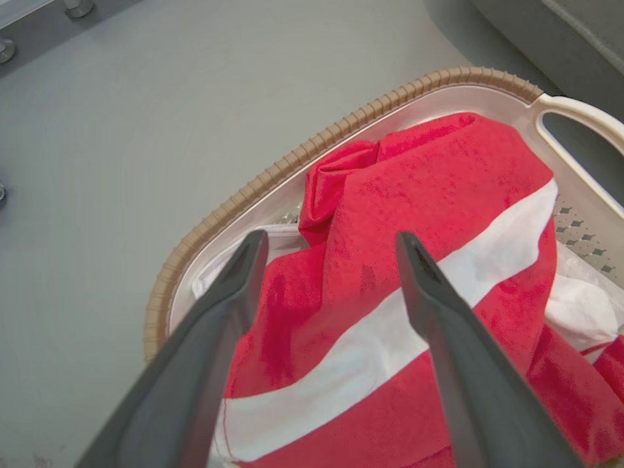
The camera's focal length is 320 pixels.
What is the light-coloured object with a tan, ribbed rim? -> A plastic basket
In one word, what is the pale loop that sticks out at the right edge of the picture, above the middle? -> Handle
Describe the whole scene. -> A pale basket with a tan rim sits on a plain grey surface, holding red and white striped fabric. Two dark gripper fingers reach in over it from the bottom of the picture. Part of a grey object shows in the top right corner, and small metallic parts show at the top left.
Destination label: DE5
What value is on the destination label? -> DE5
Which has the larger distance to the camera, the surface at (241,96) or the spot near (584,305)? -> The surface at (241,96)
